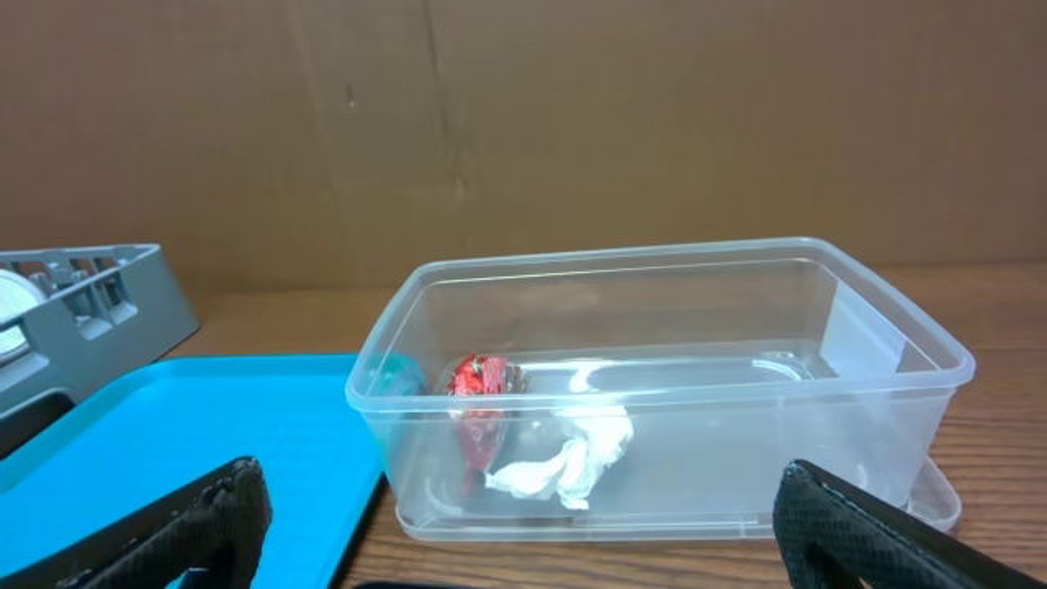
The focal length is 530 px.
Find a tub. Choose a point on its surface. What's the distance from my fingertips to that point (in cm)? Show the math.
Where the fingertips would meet: pixel (517, 487), depth ≈ 9.5 cm
Tub: pixel (656, 328), depth ≈ 44.2 cm
Forward = object depth − fingertip depth = 44.2 − 9.5 = 34.7 cm
Right of the fingertips ≈ 11.5 cm
Down from the fingertips ≈ -0.5 cm
Distance = √(forward² + right² + down²) = √(34.7² + 11.5² + (-0.5)²) = 36.6 cm
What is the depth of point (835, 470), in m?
0.273
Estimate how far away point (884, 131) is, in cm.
51.9
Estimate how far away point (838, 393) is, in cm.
24.2
